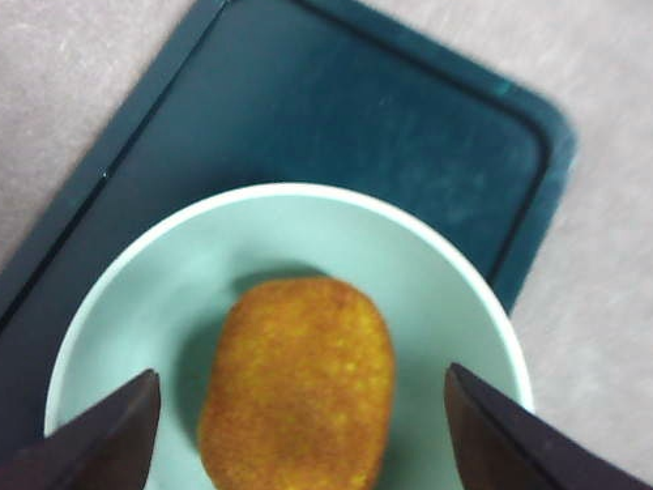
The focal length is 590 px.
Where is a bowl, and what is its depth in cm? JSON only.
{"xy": [154, 311], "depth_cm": 18.5}
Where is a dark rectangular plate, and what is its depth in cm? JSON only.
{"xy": [282, 82], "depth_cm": 23.9}
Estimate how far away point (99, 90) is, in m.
0.24
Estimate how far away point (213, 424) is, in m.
0.17
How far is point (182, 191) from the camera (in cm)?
22.4
